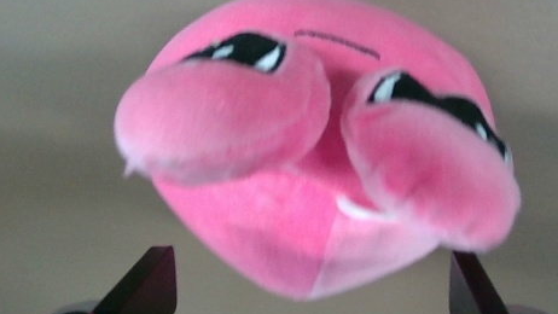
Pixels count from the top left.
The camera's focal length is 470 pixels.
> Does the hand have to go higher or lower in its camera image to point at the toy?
up
